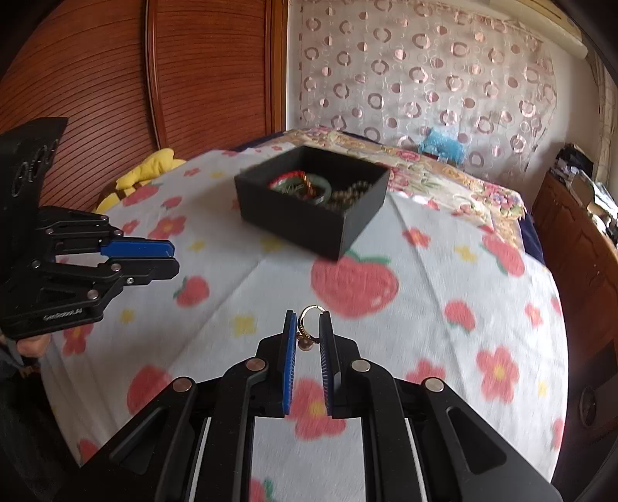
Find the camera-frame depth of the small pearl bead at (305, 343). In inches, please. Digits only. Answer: 4.7
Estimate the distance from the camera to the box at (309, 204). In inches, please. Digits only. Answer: 7.7
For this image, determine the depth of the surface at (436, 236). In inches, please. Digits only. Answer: 10.1
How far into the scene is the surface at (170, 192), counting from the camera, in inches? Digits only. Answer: 13.0
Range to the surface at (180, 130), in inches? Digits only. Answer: 30.7
